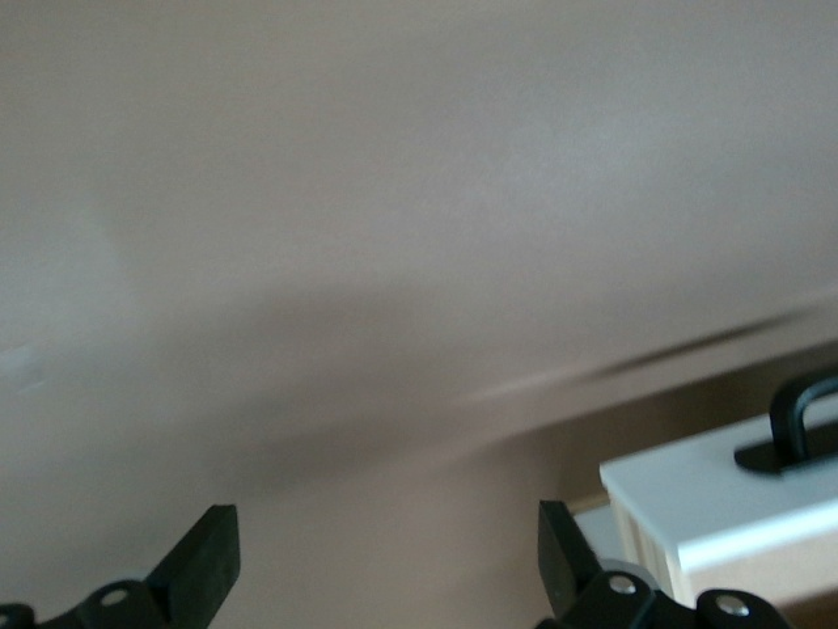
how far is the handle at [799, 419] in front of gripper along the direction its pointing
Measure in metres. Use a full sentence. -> The forward offset of the handle at [799, 419] from the gripper's fingertips along the gripper's pointing direction is 0.060 metres.
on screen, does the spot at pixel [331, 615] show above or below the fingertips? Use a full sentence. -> In the photo, the spot at pixel [331, 615] is below the fingertips.
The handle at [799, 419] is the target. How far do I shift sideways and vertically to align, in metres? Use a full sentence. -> To center the handle at [799, 419] on the tool axis, the gripper moves 0.177 metres to the right and 0.013 metres up.
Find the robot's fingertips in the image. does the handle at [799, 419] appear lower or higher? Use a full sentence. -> In the image, the handle at [799, 419] appears higher than the robot's fingertips.
